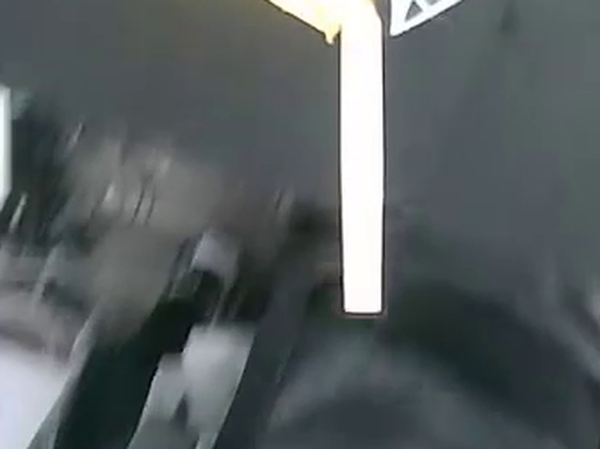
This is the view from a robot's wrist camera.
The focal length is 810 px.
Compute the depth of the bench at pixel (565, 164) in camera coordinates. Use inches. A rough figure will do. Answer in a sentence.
Its depth is about 18 inches.
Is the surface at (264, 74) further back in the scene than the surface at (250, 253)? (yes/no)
no
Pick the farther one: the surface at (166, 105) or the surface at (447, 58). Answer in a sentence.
That's the surface at (166, 105).
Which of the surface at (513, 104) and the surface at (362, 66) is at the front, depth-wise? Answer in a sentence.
The surface at (362, 66) is closer.
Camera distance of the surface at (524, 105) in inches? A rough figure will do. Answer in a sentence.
The depth is 18 inches.
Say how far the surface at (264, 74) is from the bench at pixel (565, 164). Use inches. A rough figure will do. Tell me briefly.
Somewhere around 7 inches.
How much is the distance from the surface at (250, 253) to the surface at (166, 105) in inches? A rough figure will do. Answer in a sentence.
It comes to 47 inches.
